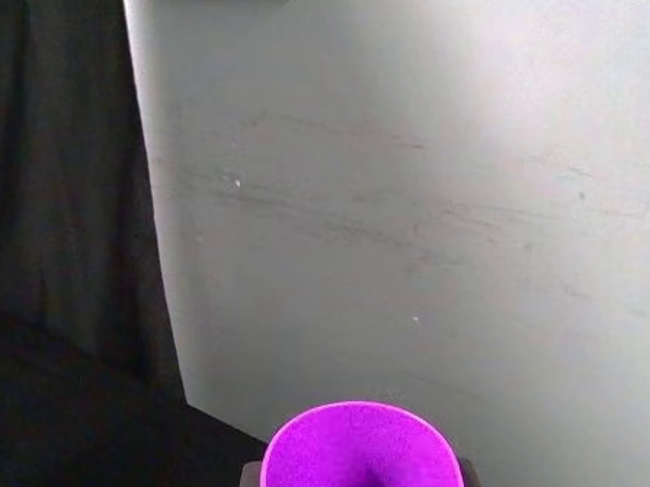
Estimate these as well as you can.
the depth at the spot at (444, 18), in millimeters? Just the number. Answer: 676
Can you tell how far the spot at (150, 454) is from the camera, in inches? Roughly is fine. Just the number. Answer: 22
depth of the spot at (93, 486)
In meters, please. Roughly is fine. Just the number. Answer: 0.53
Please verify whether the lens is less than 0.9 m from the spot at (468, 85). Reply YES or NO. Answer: YES
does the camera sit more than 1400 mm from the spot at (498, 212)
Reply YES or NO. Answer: NO
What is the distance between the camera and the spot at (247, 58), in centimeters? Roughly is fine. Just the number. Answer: 84
